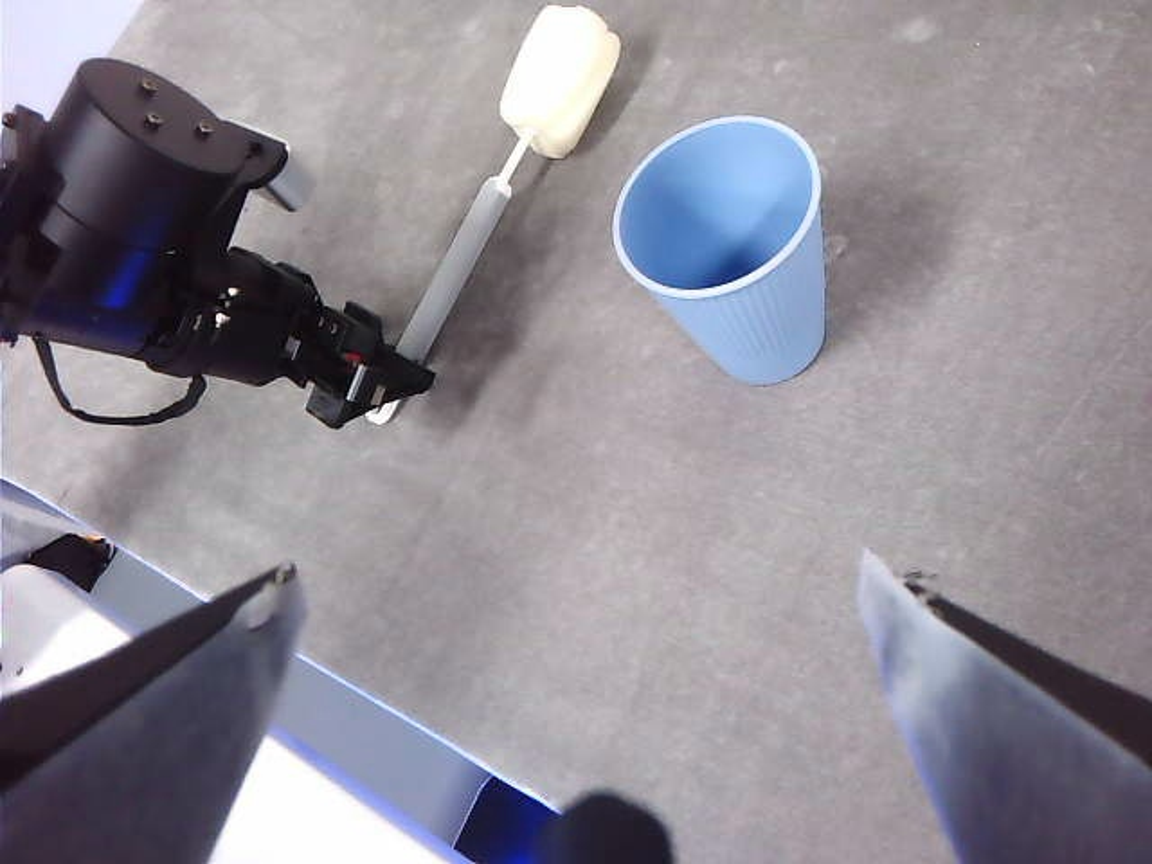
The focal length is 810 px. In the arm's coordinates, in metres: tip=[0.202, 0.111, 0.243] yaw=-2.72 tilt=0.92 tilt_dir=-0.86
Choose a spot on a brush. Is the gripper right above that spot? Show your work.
Brush: pixel (459, 270)
Where the gripper would land: (788, 758)
Gap right in the picture ≈ -0.163 m
Gap up in the picture ≈ 0.276 m
Picture right, in the arm's axes = (cos(yaw), sin(yaw)) = (cos(-2.72), sin(-2.72)) = (-0.912, -0.409)
Picture up, in the arm's axes = (-sin(yaw), cos(yaw)) = (0.409, -0.912)
Move = gap right · picture right + gap up · picture up = -0.163 · (-0.912, -0.409) + 0.276 · (0.409, -0.912) = (0.262, -0.185) m
Target = tip + move = (0.202, 0.111) + (0.262, -0.185) = (0.464, -0.074) m
Distance to move = √(0.262² + (-0.185)²) = 0.321 m
Lined up (within 0.02 m)? 0.321 ≥ 0.02, so no
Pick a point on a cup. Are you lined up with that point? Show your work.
Cup: pixel (729, 252)
Where the gripper would land: (788, 758)
Gap right in the picture ≈ 0.002 m
Gap up in the picture ≈ 0.223 m
Picture right, in the arm's axes = (cos(yaw), sin(yaw)) = (cos(-2.72), sin(-2.72)) = (-0.912, -0.409)
Picture up, in the arm's axes = (-sin(yaw), cos(yaw)) = (0.409, -0.912)
Move = gap right · picture right + gap up · picture up = 0.002 · (-0.912, -0.409) + 0.223 · (0.409, -0.912) = (0.089, -0.204) m
Target = tip + move = (0.202, 0.111) + (0.089, -0.204) = (0.291, -0.093) m
Distance to move = √(0.089² + (-0.204)²) = 0.223 m
Lined up (within 0.02 m)? 0.223 ≥ 0.02, so no
